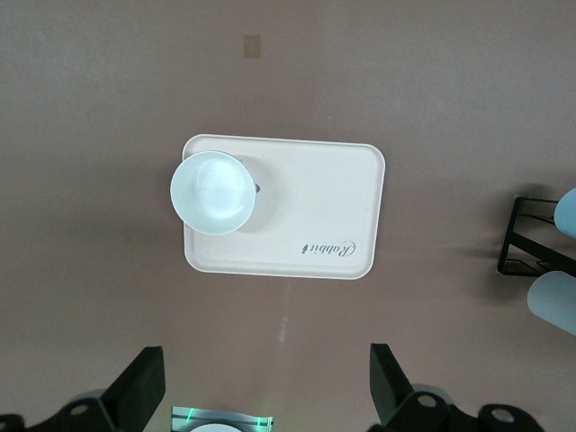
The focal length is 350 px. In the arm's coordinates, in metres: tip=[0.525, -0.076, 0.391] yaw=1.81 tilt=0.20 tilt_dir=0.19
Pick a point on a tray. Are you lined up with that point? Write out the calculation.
Tray: pixel (324, 211)
Where the gripper would land: (285, 188)
Offset right in the picture ~ 0.061 m
Offset up in the picture ~ -0.038 m
Picture right, in the arm's axes = (cos(yaw), sin(yaw)) = (cos(1.81), sin(1.81)) = (-0.237, 0.972)
Picture up, in the arm's axes = (-sin(yaw), cos(yaw)) = (-0.972, -0.237)
Move = offset right * picture right + offset up * picture up = 0.061 * (-0.237, 0.972) + (-0.038) * (-0.972, -0.237) = (0.022, 0.068) m
New position = tip + move = (0.525, -0.076) + (0.022, 0.068) = (0.547, -0.008) m
Distance to move = sqrt(0.022**2 + 0.068**2) = 0.071 m
Lined up (within 0.02 m)? 0.071 >= 0.02, so no
